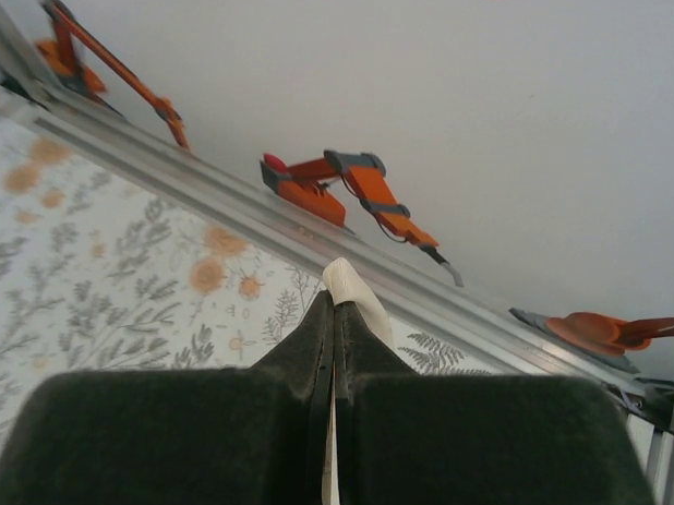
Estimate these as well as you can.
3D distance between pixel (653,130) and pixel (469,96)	3 inches
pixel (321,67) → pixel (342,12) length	2 inches
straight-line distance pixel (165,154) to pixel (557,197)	14 inches
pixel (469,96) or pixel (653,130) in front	Pixel (653,130)
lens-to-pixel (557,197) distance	10 inches
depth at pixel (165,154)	17 inches
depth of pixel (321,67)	10 inches
